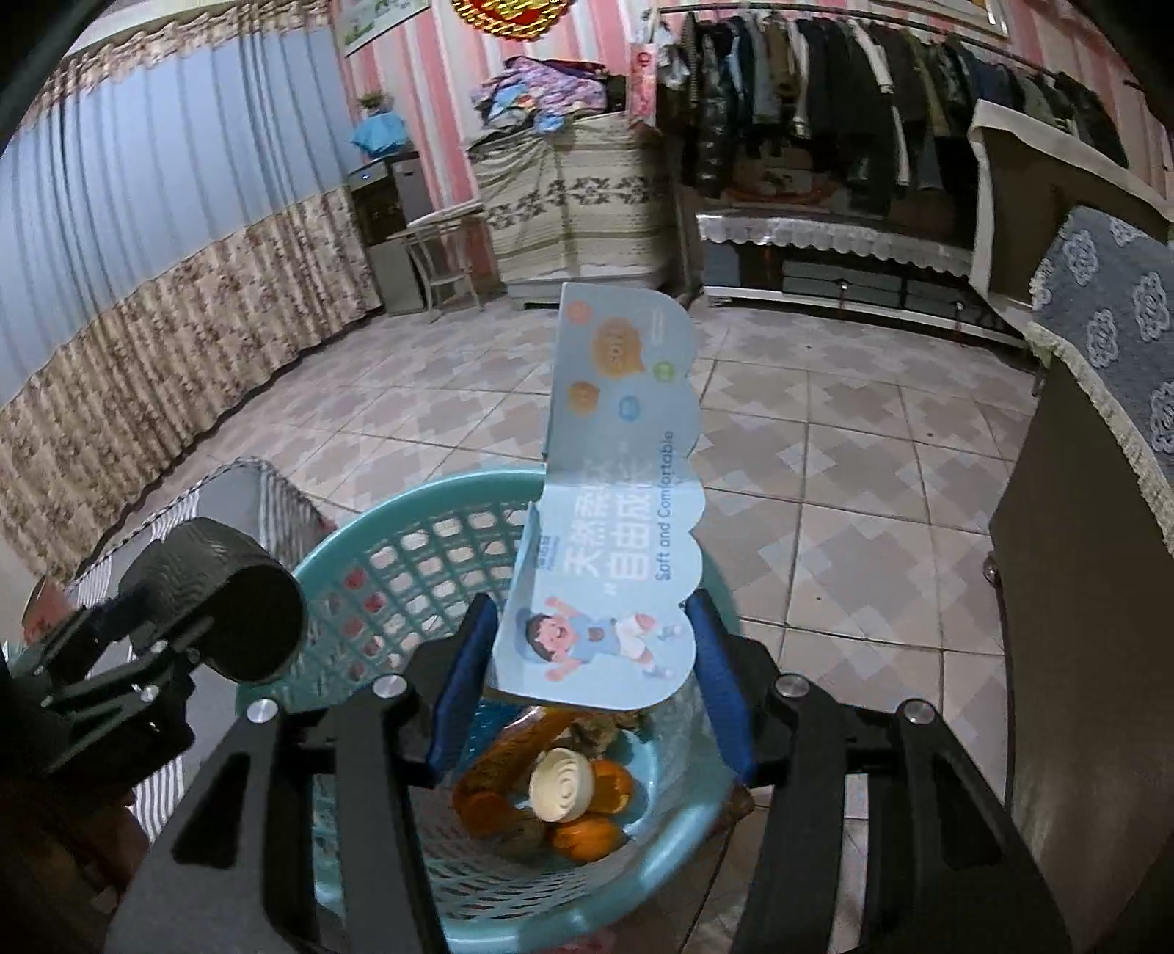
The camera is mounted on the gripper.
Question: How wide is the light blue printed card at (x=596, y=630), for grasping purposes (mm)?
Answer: 52 mm

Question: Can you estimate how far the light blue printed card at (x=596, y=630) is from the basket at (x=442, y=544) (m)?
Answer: 0.192 m

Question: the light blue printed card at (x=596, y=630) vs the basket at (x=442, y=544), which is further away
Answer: the basket

